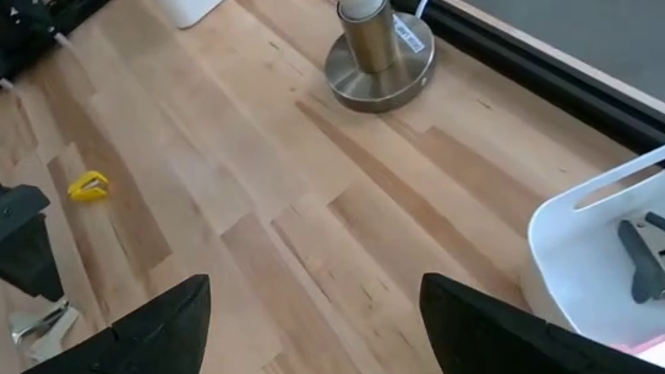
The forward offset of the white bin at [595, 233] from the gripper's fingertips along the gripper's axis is fourteen centimetres.
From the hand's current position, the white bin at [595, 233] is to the right.
